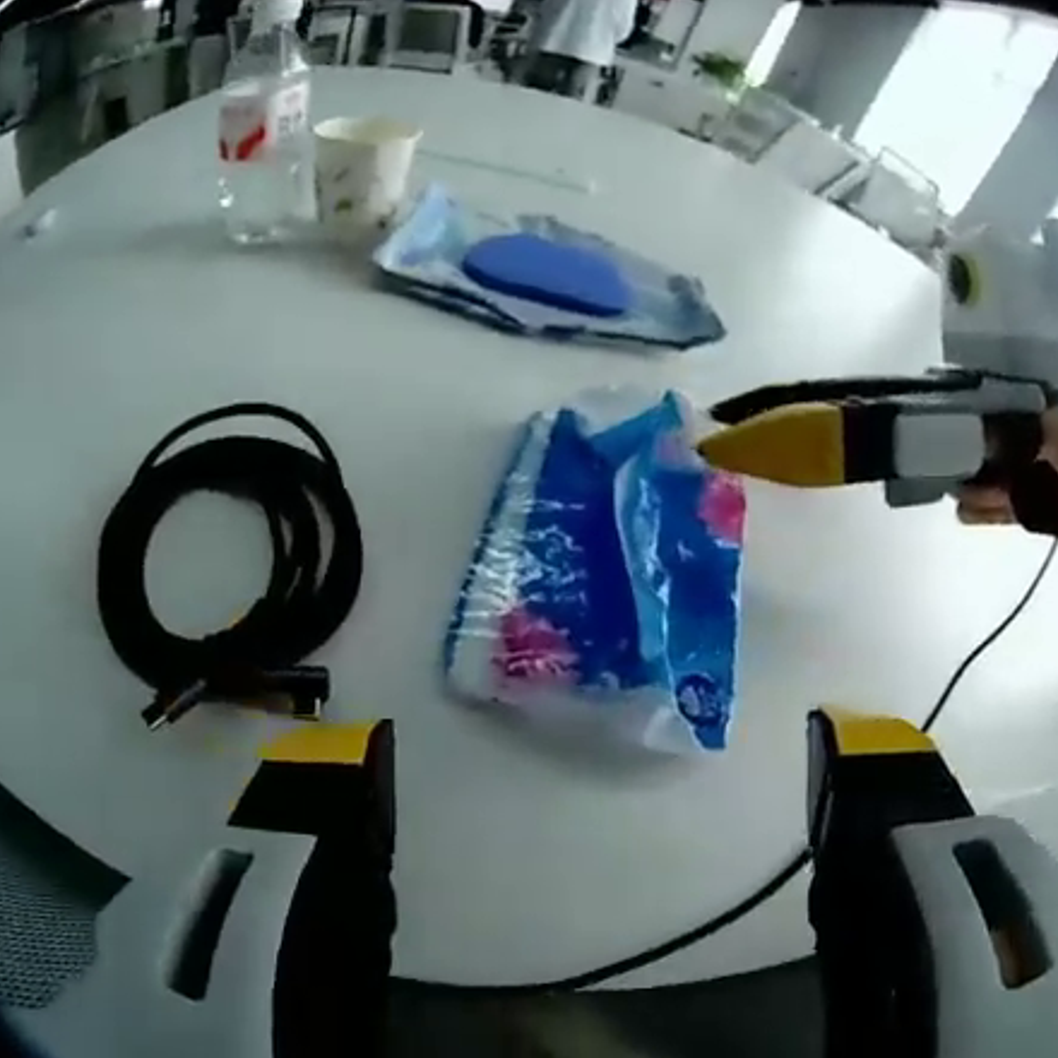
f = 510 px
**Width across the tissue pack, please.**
4.3 in

